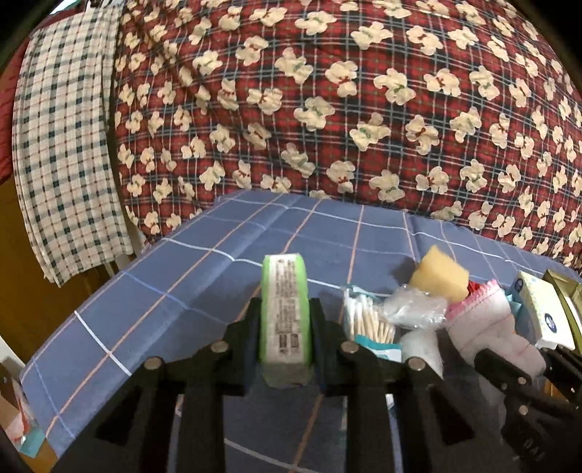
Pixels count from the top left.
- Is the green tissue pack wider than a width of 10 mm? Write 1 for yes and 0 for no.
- 1
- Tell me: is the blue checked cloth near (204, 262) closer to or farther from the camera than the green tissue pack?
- Farther.
